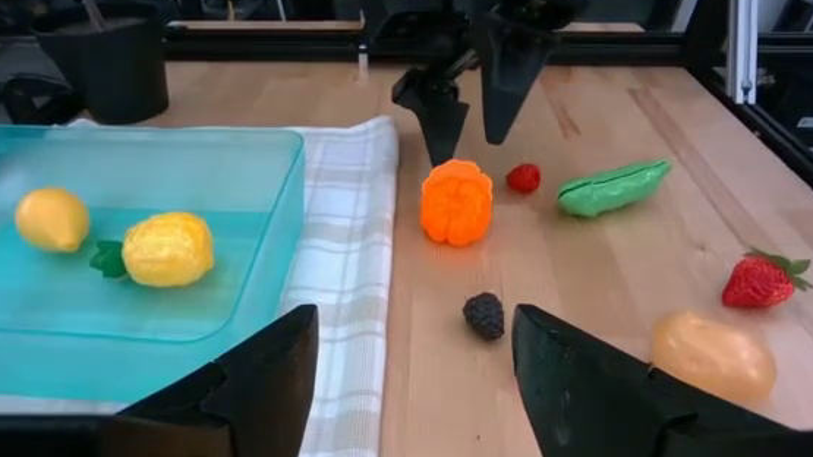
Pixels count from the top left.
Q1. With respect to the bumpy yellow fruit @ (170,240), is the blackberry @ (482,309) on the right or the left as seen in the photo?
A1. right

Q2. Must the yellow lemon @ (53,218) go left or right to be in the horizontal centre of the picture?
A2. right

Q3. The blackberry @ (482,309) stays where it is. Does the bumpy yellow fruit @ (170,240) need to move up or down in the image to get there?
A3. down

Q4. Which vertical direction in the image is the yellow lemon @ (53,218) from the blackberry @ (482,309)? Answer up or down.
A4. up

